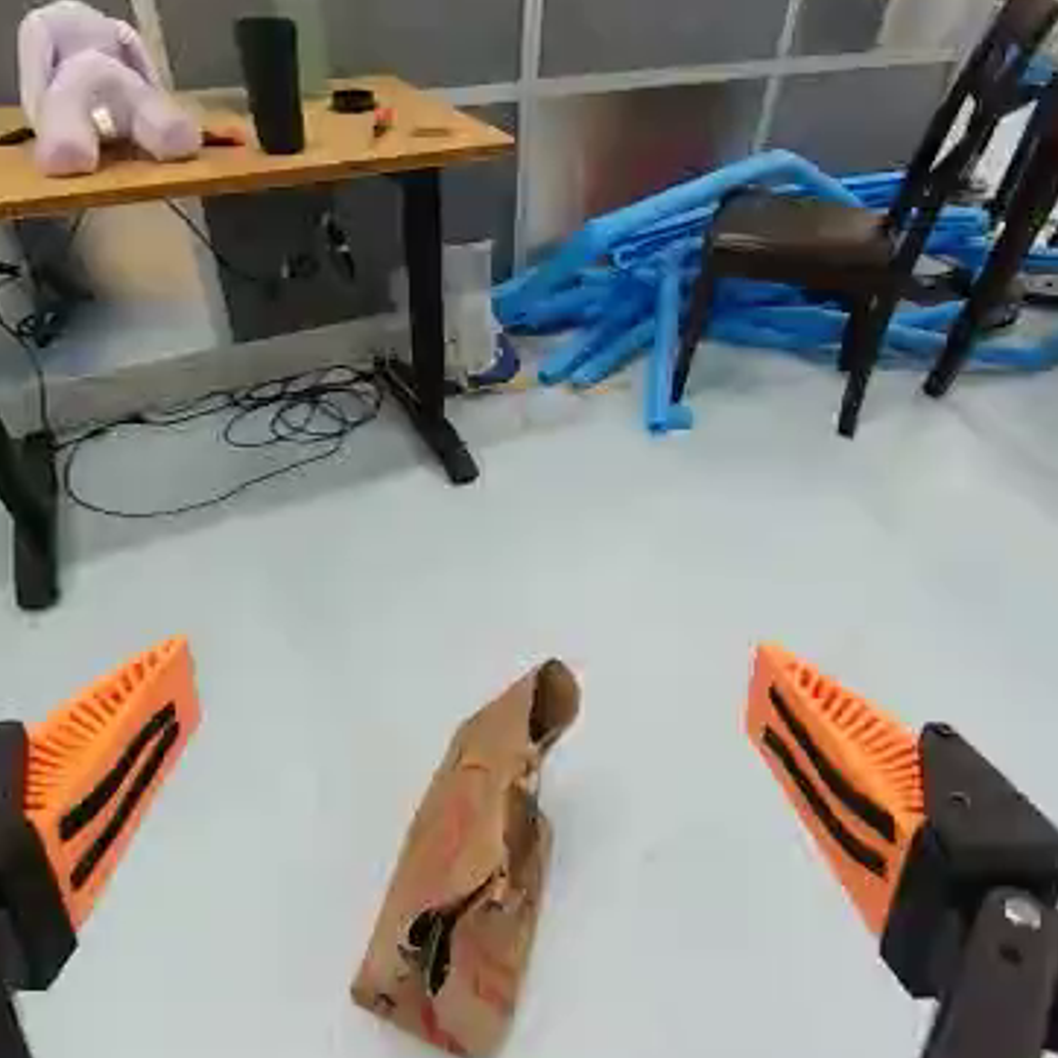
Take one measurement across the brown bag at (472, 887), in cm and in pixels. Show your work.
Physical span ~ 44.8 cm
Edges: (419, 1036), (554, 662)
Apparent span = sqrt((554 - 419)**2 + (1036 - 662)**2) = 398 px
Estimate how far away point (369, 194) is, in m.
1.68
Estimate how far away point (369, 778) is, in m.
1.06
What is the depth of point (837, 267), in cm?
156.9
